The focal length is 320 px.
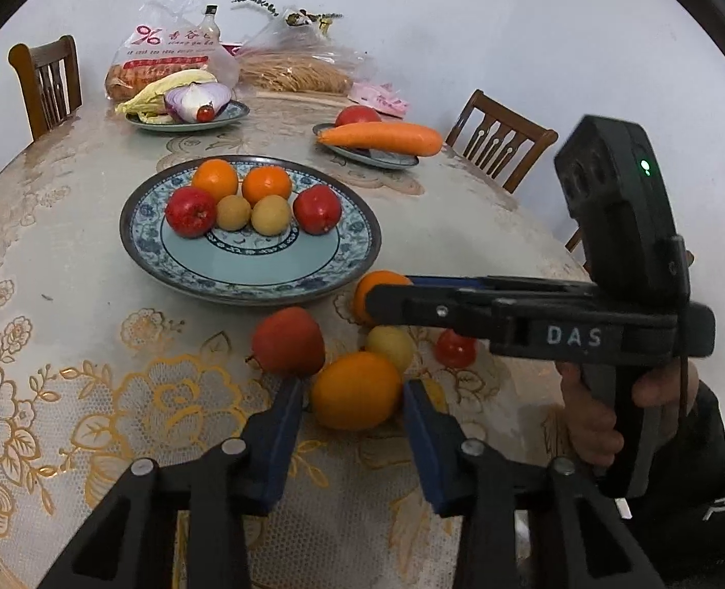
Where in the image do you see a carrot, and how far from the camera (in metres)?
[381, 137], 0.343 metres

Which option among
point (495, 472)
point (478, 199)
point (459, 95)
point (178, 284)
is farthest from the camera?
point (459, 95)

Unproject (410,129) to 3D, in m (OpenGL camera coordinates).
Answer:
(0.063, 0.214, -0.361)

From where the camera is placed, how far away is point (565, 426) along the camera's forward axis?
0.550 ft

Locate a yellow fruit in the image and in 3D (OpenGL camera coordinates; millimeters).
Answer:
(390, 346), at (13, -24, -143)

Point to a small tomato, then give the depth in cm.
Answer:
(205, 113), 27.8 cm

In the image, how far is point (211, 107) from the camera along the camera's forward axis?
281mm

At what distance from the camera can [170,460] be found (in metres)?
0.09

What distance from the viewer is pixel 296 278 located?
6.87 inches

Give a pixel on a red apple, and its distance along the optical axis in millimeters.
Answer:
[288,341], 120 millimeters

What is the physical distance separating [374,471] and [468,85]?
1.72 meters

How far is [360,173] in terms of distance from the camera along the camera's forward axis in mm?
338

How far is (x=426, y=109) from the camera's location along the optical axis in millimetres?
1314

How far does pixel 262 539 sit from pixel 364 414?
6.4 cm

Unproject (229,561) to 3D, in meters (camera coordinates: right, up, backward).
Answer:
(-0.024, -0.049, -0.038)

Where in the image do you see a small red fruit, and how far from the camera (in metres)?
[457, 348], 0.161 metres

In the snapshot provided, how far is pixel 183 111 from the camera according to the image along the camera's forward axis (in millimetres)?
272

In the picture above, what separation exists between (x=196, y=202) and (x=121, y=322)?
0.264 ft

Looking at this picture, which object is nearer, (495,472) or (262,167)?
(495,472)

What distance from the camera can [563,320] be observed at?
8.6 cm

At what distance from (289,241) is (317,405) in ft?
0.39

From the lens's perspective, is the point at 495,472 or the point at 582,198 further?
the point at 582,198

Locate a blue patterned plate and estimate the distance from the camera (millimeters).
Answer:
[194,270], 154 millimeters
